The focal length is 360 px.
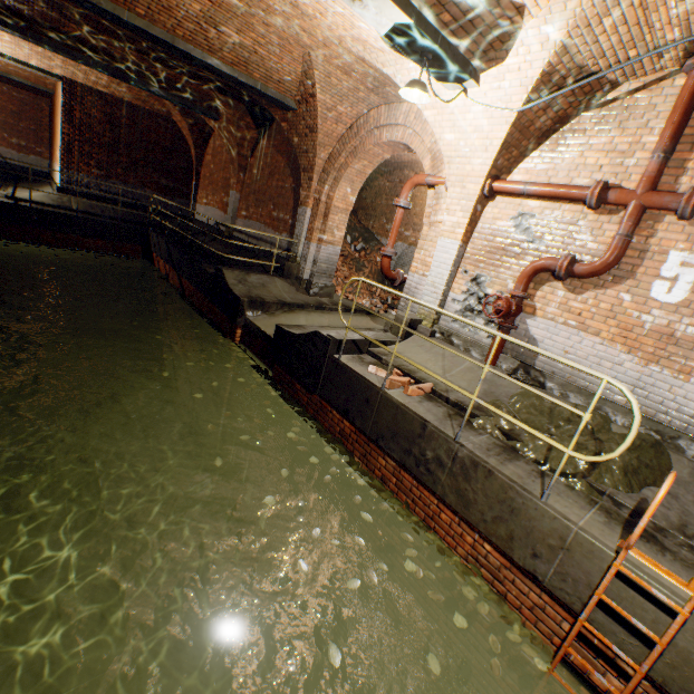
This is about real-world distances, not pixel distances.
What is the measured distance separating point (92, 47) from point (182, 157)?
6.92 m

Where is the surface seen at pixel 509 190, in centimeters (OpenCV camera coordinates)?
(260, -252, 570)

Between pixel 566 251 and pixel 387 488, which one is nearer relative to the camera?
pixel 387 488

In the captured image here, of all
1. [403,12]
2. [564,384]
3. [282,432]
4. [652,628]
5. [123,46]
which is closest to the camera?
[652,628]

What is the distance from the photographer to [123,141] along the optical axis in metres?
14.4

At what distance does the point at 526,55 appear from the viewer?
14.4 ft

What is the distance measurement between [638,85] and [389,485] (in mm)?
6174

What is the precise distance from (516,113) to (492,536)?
17.9ft

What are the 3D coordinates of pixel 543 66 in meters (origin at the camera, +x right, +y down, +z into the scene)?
(2.41, -3.44, 4.35)

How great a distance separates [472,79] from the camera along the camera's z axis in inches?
195

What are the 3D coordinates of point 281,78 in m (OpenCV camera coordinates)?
(-1.39, -5.71, 7.56)

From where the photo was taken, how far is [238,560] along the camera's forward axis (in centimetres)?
707

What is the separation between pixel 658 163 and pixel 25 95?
91.3 ft

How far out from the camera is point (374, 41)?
5313 mm

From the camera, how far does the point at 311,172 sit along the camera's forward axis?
941 cm

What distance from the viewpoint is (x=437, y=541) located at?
421cm

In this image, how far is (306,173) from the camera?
9.61 metres

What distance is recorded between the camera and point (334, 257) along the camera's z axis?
10094 mm

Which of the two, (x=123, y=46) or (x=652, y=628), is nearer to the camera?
(x=652, y=628)

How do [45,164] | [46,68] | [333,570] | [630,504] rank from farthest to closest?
[45,164] > [46,68] > [333,570] > [630,504]

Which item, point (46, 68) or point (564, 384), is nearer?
point (564, 384)

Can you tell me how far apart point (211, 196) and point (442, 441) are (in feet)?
50.2

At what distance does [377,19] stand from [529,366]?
16.5 ft
